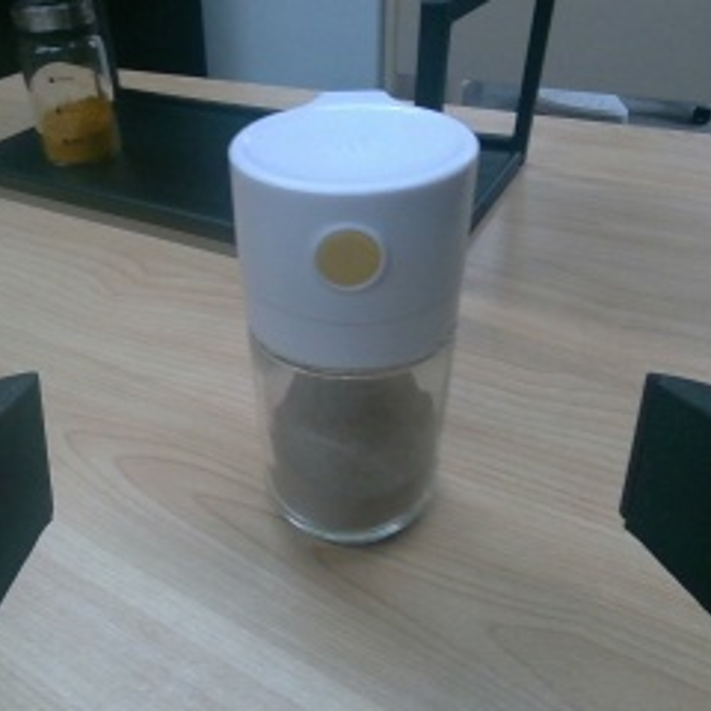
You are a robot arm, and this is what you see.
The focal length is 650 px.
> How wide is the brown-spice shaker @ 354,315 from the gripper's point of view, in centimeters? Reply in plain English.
The brown-spice shaker @ 354,315 is roughly 5.9 cm across.
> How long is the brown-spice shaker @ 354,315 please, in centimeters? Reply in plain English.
Physically, the brown-spice shaker @ 354,315 is about 14.8 cm in length.
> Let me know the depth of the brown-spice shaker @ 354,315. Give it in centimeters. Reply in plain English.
The distance from the camera to the brown-spice shaker @ 354,315 is 16.4 cm.
